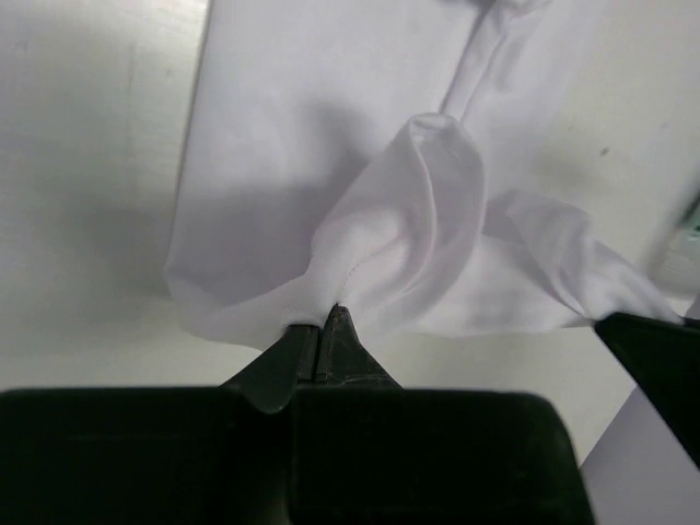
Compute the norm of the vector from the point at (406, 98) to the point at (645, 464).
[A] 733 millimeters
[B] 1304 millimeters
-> [A]
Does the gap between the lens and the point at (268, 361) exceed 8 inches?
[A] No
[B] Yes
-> [A]
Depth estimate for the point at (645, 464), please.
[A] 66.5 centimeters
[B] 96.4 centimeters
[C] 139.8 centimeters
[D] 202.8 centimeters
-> [A]
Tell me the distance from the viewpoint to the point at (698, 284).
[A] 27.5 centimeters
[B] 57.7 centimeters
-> [B]
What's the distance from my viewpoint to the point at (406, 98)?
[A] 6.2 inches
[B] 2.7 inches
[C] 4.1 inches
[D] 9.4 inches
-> [D]
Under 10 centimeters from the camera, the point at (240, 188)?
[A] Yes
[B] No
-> [B]
